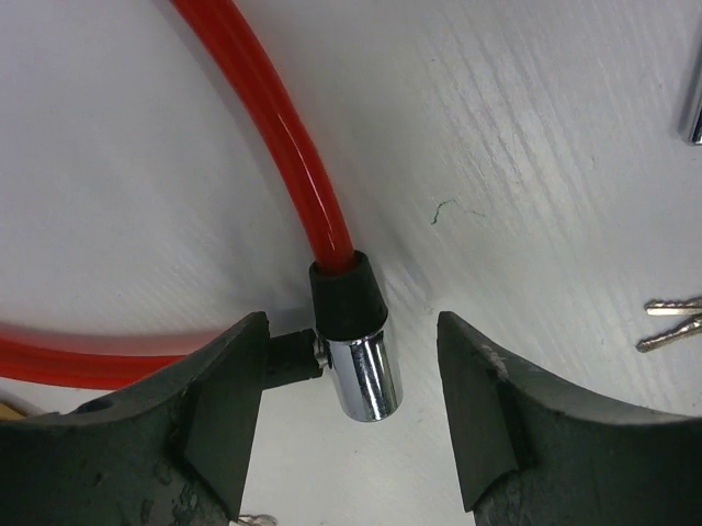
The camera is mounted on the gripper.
Question: Which sits closer to the frame's right border: the small key located at (681, 333) or the chrome cylinder located at (364, 366)?
Answer: The small key.

Question: If someone looks at a mirrored copy of this photo, which side, left or right, should they search for the small key located at (681, 333)?
Answer: Left.

